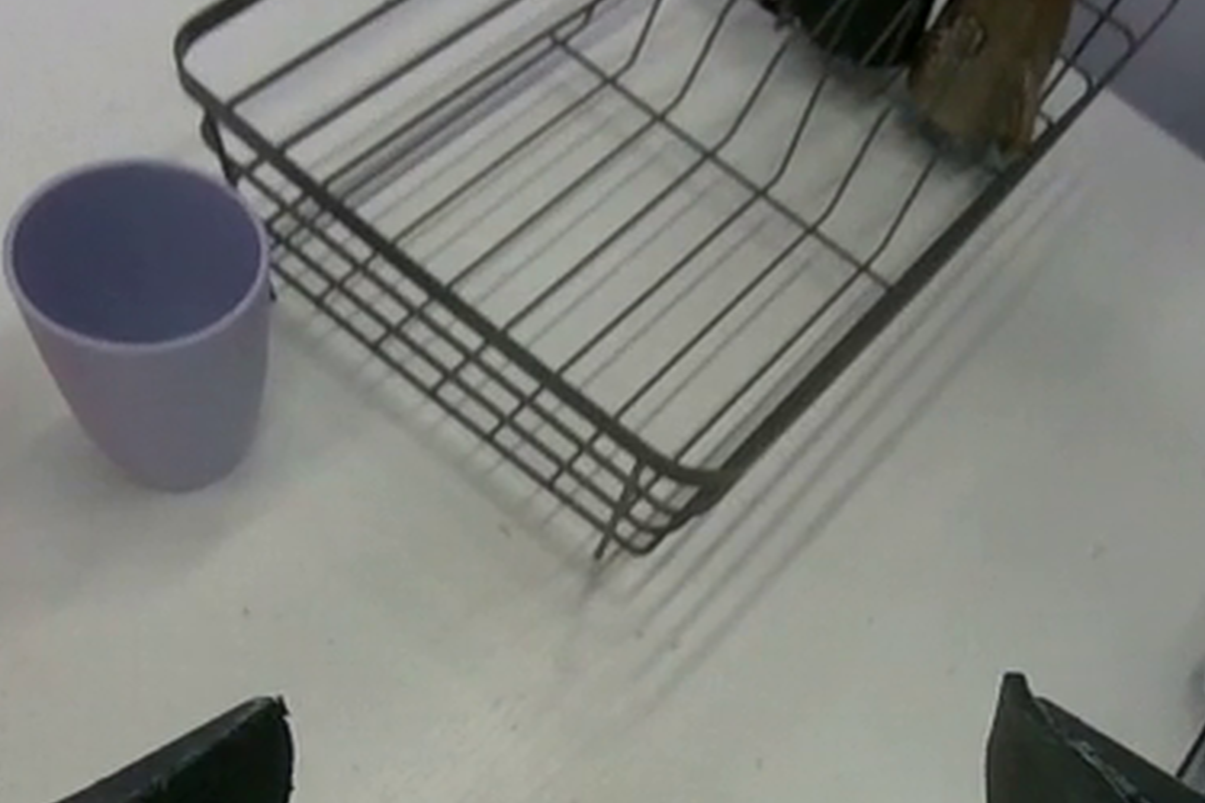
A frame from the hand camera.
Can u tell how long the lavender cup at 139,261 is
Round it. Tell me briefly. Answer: Estimated 11 cm.
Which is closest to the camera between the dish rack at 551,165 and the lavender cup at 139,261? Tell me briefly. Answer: It's the lavender cup.
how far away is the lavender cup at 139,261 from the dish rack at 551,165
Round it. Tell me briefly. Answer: Straight line: 21 cm.
